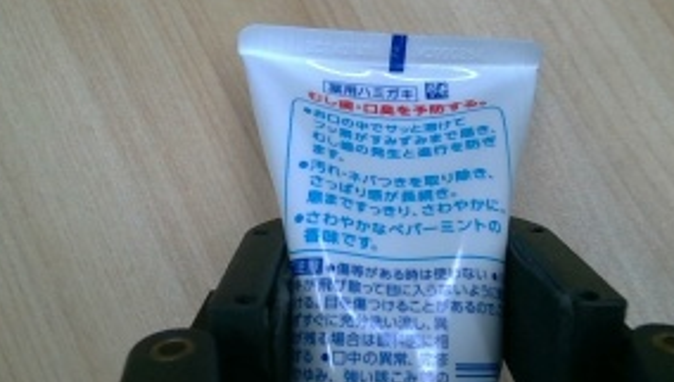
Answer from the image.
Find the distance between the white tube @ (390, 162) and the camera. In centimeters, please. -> 8 cm
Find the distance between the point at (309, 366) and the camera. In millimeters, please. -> 76 mm
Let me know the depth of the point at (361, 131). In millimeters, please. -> 84 mm
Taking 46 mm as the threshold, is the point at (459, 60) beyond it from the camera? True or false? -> true
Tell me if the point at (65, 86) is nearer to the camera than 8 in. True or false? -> true
